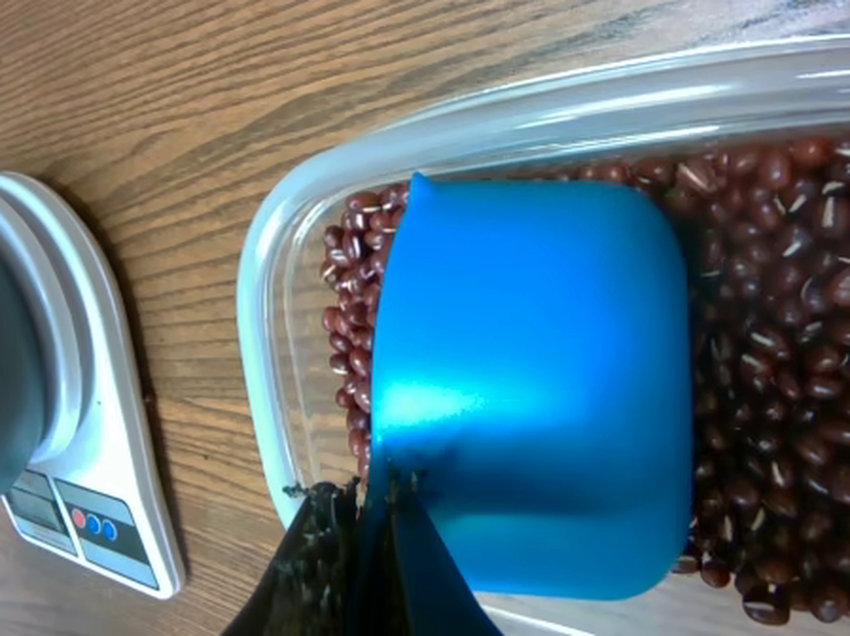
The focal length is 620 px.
### Do you know how far the fingertips are from the beans at <839, 334>? In centimeters, please. A rough figure will do. Leave out the unit.
8

